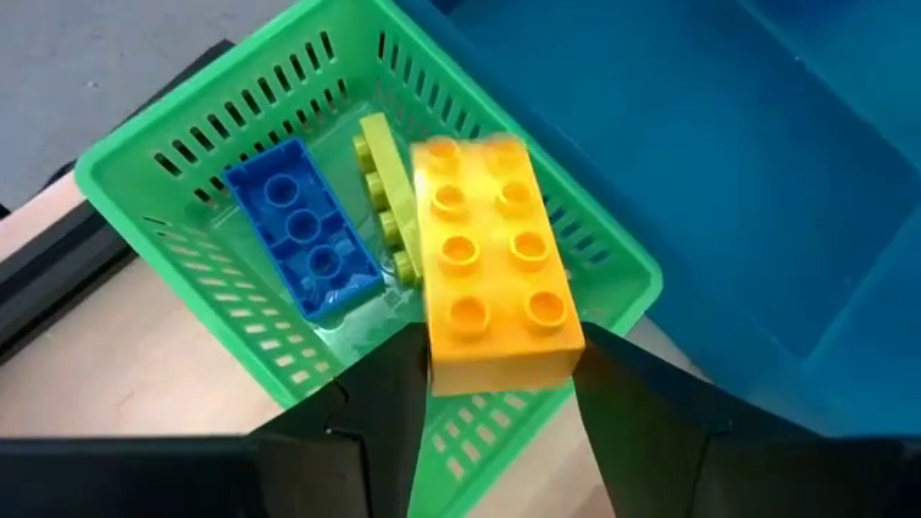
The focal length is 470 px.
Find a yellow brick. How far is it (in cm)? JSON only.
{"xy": [490, 266], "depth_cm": 10.4}
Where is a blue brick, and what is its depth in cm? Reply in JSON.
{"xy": [307, 229], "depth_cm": 17.5}
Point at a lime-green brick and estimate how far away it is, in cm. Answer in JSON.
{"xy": [384, 187], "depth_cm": 16.9}
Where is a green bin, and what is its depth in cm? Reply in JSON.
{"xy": [174, 158], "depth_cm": 15.7}
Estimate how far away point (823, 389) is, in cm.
14.3
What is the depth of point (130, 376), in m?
0.177
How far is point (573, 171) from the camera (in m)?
0.154
